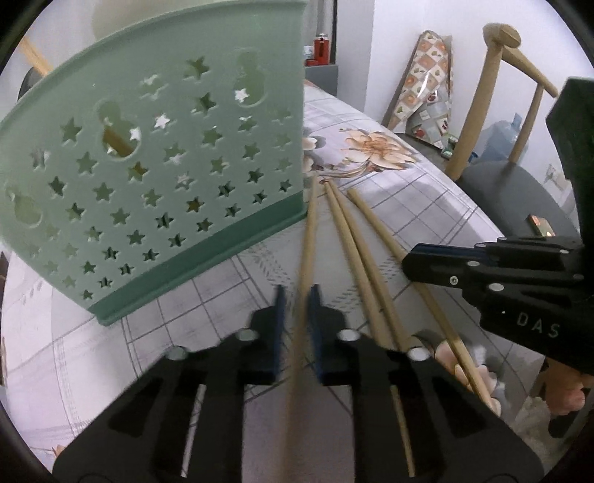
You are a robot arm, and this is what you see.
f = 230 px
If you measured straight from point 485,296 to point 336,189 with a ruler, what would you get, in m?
0.144 m
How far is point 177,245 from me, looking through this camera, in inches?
4.6 in
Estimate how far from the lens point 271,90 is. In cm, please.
8.7 cm
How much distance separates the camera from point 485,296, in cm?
6.2 cm
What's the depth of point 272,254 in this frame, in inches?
5.8 in
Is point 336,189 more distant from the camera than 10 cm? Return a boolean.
True
